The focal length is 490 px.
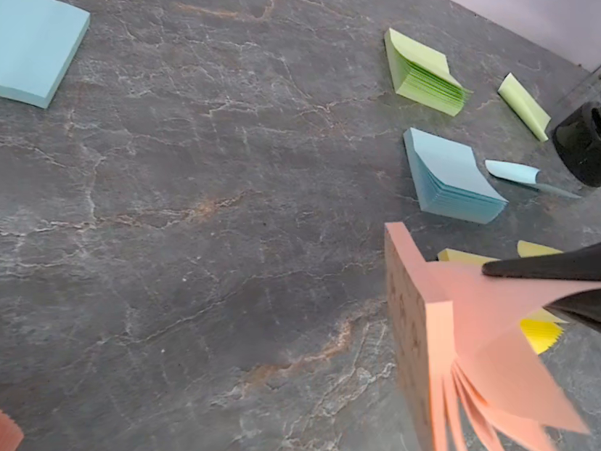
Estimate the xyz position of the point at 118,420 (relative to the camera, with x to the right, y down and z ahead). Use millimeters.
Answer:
(-81, 83, 228)

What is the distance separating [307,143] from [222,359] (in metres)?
0.173

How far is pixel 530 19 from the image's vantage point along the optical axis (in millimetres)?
708

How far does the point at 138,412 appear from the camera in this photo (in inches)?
9.15

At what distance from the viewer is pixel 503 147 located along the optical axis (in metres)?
0.516

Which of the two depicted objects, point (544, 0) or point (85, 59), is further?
point (544, 0)

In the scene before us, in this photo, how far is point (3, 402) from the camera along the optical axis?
21.3cm

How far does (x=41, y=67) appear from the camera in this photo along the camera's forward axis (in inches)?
11.33

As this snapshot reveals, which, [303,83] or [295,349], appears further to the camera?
[303,83]

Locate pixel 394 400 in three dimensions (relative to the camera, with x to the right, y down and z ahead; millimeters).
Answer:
(59, 102, 298)

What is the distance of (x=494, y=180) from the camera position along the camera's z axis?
0.475 m

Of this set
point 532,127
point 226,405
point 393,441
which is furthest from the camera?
point 532,127

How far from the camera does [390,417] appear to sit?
0.955 ft

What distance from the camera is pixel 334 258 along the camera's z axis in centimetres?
33.2

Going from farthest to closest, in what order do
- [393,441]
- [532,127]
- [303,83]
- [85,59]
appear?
1. [532,127]
2. [303,83]
3. [85,59]
4. [393,441]

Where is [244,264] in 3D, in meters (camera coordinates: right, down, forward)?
(-0.032, 0.022, 0.297)

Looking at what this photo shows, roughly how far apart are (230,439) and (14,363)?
10.1 cm

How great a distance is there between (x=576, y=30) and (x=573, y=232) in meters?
0.398

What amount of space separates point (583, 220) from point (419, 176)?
25.3 centimetres

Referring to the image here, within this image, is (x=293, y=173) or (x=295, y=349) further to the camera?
(x=293, y=173)

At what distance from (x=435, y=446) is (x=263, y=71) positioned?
12.27 inches

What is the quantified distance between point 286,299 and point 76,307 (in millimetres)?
113

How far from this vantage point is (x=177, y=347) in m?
0.255
